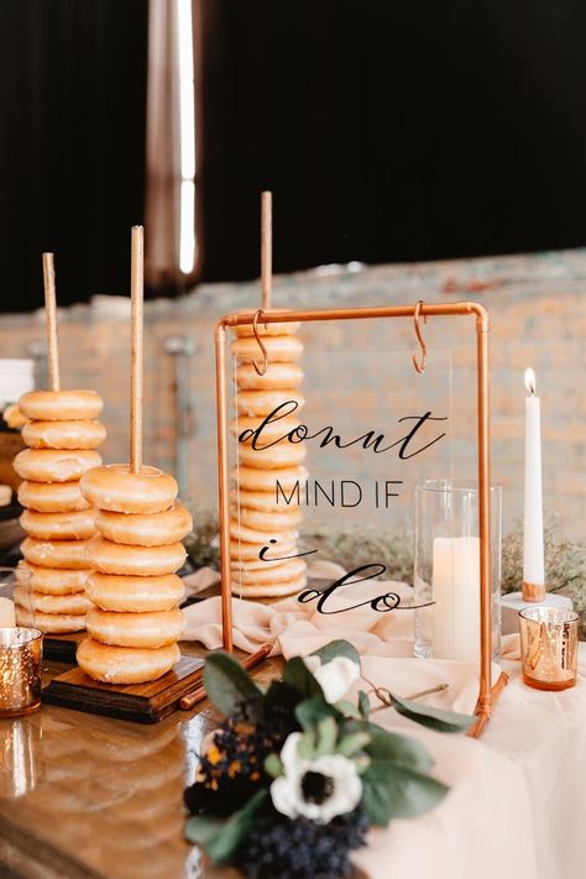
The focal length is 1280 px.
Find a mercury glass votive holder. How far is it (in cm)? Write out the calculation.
Location: (549, 647)
Endpoints: (545, 607), (552, 689)
Apparent span = √((552 − 545)² + (689 − 607)²) = 82 px
True span ≈ 7.6 cm
Depth = focal length × true span ÷ apparent span = 1280 × 7.6 ÷ 82 = 118.6 cm
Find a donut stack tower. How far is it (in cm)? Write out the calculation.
Location: (132, 545)
Endpoints: (132, 683), (140, 226)
Apparent span = √((140 − 132)² + (683 − 226)²) = 457 px
True span ≈ 41.9 cm
Depth = focal length × true span ÷ apparent span = 1280 × 41.9 ÷ 457 = 117.4 cm
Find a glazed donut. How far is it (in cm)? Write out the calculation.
Location: (125, 662)
Endpoints: (77, 659), (176, 663)
Apparent span = √((176 − 77)² + (663 − 659)²) = 99 px
True span ≈ 9.2 cm
Depth = focal length × true span ÷ apparent span = 1280 × 9.2 ÷ 99 = 118.9 cm
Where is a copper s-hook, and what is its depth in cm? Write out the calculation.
Location: (420, 339)
Endpoints: (419, 299), (420, 373)
Apparent span = √((420 − 419)² + (373 − 299)²) = 74 px
True span ≈ 6.7 cm
Depth = focal length × true span ÷ apparent span = 1280 × 6.7 ÷ 74 = 115.9 cm
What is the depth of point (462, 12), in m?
1.551
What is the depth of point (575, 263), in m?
1.463
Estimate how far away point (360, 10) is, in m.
1.664
